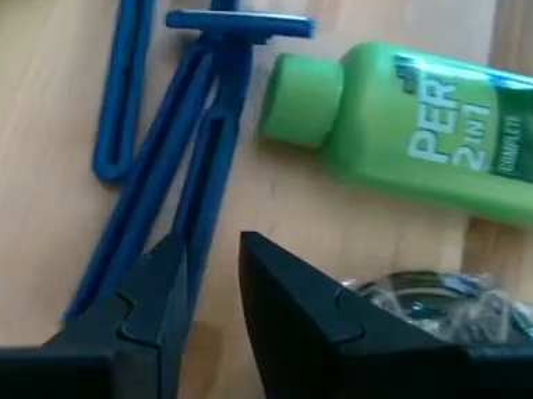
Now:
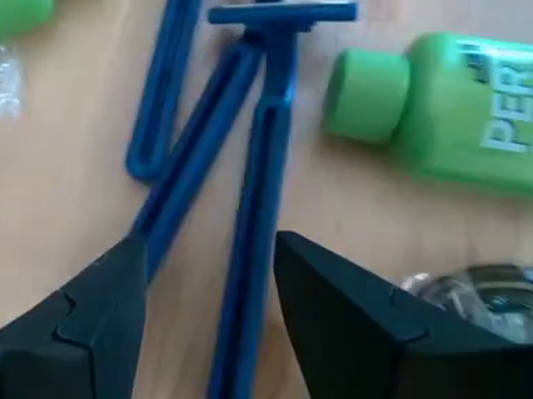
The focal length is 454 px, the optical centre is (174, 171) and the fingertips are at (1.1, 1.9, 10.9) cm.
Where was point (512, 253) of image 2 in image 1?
[433, 260]
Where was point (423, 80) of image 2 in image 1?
[356, 88]
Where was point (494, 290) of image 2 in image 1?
[414, 296]
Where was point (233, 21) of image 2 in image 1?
[191, 27]
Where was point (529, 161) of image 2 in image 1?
[449, 171]
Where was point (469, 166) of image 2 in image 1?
[395, 174]
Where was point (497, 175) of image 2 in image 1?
[420, 183]
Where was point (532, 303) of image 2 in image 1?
[447, 309]
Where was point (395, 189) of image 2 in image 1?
[327, 193]
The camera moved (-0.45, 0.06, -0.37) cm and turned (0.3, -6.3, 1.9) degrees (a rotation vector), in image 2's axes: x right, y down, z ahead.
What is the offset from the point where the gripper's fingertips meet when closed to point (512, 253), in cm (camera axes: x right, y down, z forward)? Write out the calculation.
Same point in image 1: (433, 260)
Lens distortion: small
Without the rotation = (433, 260) rotated by (-0.3, 6.3, -1.9) degrees = (507, 259)
Parallax in y = 259 - 253 = 6 px, too small to triangulate
Estimated depth: about 11.3 cm
Right of the camera = (x - centre x) * depth / focal length = (512 - 174) * 11.3 / 454 = 8.4 cm
Down from the camera = (y - centre y) * depth / focal length = (253 - 171) * 11.3 / 454 = 2.0 cm
From the fingertips = (right, down, depth) - fingertips = (8.4, 2.0, 11.3) - (1.1, 1.9, 10.9) = (7.3, 0.1, 0.4) cm
If I closed now, would that point be between the fingertips? no
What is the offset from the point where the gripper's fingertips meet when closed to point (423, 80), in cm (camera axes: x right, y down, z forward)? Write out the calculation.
Same point in image 1: (356, 88)
Lens distortion: small
Without the rotation = (356, 88) rotated by (-0.3, 6.3, -1.9) degrees = (414, 79)
Parallax in x = 414 - 423 = -9 px, too small to triangulate
Estimated depth: about 10.0 cm
Right of the camera = (x - centre x) * depth / focal length = (423 - 174) * 10.0 / 454 = 5.5 cm
Down from the camera = (y - centre y) * depth / focal length = (80 - 171) * 10.0 / 454 = -2.0 cm
From the fingertips = (right, down, depth) - fingertips = (5.5, -2.0, 10.0) - (1.1, 1.9, 10.9) = (4.4, -3.9, -0.9) cm
If I closed now, would that point be between the fingertips? no
